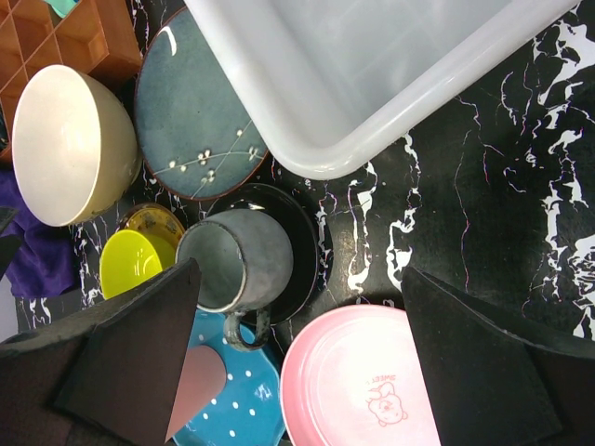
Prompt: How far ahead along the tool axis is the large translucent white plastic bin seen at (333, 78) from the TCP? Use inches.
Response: 9.5 in

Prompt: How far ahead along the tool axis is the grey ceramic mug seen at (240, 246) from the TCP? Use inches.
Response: 3.8 in

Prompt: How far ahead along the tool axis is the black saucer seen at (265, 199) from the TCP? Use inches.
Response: 6.9 in

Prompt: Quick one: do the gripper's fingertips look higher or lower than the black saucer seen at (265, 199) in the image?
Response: lower

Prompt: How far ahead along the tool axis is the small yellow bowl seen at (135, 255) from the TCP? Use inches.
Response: 7.3 in

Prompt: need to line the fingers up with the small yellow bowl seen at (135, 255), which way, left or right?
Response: left

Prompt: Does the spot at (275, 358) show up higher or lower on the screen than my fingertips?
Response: lower

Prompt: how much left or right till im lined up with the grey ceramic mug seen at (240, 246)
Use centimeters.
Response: 4.7 cm left

